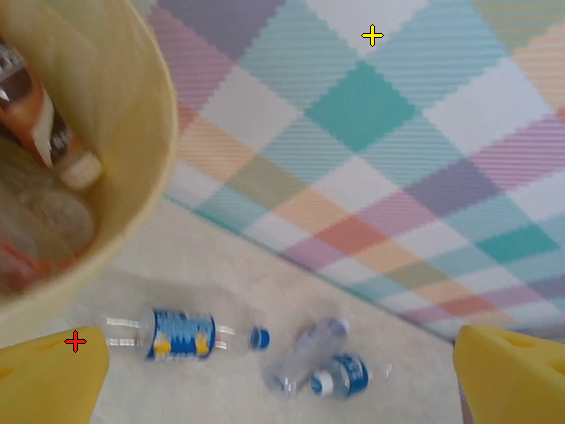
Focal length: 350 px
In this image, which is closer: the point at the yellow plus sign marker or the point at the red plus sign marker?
the point at the red plus sign marker

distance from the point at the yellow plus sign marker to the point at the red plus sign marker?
about 318 millimetres

